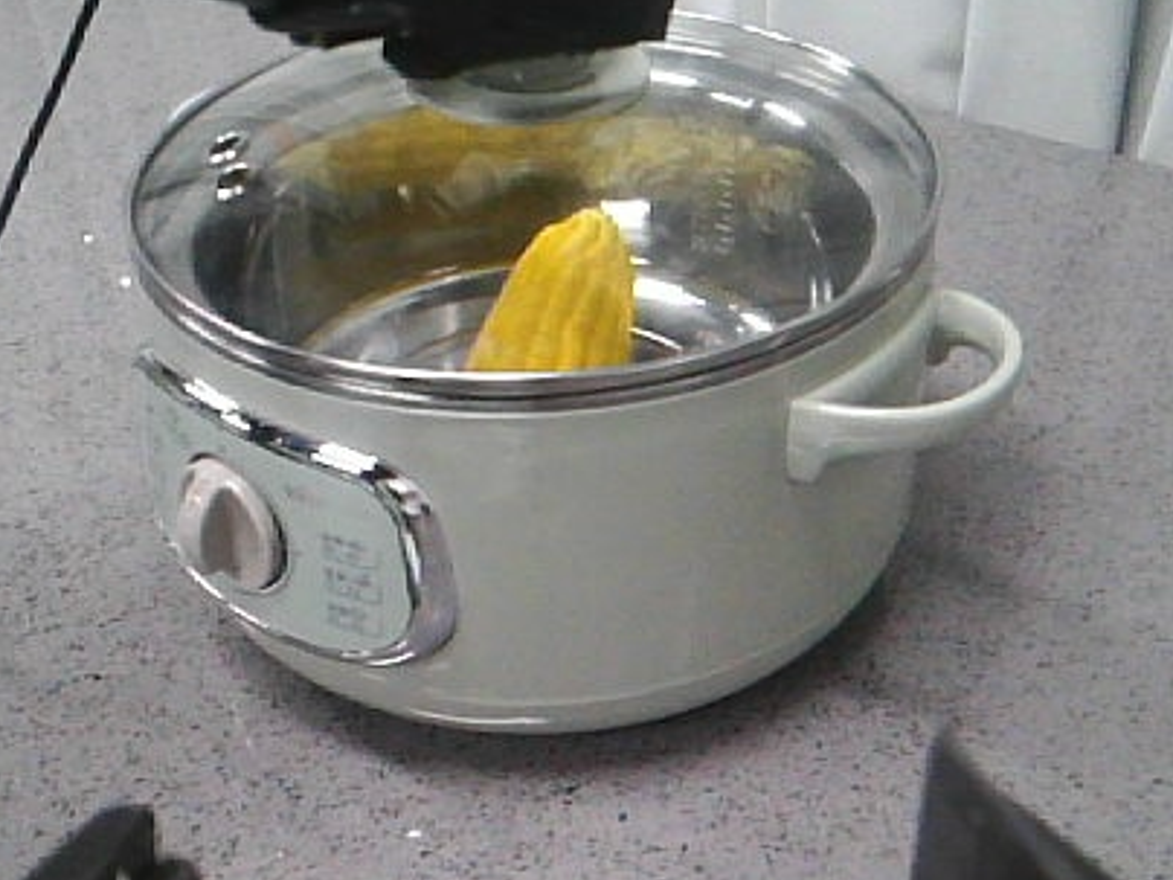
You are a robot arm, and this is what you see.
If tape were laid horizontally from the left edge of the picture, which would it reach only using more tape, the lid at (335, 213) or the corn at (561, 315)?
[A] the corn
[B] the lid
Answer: A
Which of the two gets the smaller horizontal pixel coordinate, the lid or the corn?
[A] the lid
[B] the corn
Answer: A
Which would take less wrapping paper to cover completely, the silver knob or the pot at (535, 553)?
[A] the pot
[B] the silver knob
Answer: B
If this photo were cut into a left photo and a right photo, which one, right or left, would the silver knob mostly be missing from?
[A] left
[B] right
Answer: B
